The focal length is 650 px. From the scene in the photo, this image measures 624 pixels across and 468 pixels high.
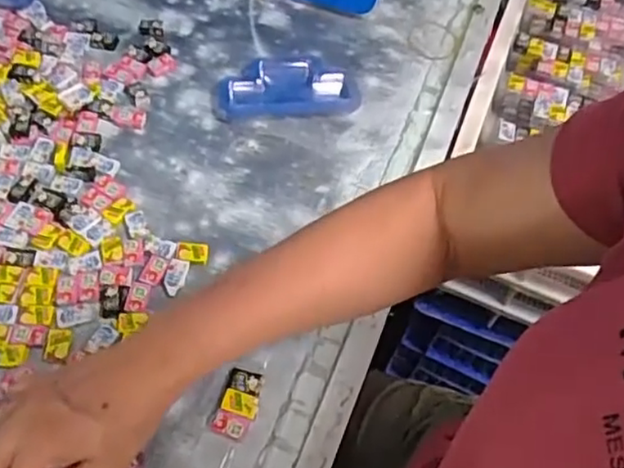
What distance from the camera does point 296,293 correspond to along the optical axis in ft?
1.40

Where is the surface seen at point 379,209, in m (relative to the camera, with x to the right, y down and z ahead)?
(0.044, -0.016, 0.432)

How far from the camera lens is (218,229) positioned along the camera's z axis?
570mm

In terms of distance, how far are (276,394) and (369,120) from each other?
0.30m

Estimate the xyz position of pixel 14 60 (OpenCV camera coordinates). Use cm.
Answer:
(-29.7, -17.2, 63.9)

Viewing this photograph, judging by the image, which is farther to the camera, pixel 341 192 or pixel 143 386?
pixel 341 192

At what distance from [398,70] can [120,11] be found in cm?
31.0

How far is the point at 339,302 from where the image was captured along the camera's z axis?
0.44 metres

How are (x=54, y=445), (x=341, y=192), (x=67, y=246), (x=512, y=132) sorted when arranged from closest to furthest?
1. (x=54, y=445)
2. (x=67, y=246)
3. (x=341, y=192)
4. (x=512, y=132)

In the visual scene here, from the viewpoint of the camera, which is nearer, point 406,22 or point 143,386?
point 143,386

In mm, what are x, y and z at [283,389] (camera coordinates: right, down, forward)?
(-23, 120, 499)

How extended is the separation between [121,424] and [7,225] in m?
0.24

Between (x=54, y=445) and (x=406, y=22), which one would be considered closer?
(x=54, y=445)

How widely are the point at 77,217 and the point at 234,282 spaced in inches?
8.16

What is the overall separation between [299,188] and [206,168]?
0.09 meters

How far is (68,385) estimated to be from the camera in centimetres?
40.1

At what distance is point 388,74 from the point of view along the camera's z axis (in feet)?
2.27

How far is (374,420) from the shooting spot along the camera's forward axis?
22.76 inches

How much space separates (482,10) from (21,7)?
509 millimetres

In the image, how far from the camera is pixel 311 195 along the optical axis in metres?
0.60

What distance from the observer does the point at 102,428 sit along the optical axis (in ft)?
1.30

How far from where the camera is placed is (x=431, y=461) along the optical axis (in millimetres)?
436

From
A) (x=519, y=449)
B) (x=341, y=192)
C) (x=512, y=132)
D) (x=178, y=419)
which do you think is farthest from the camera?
(x=512, y=132)
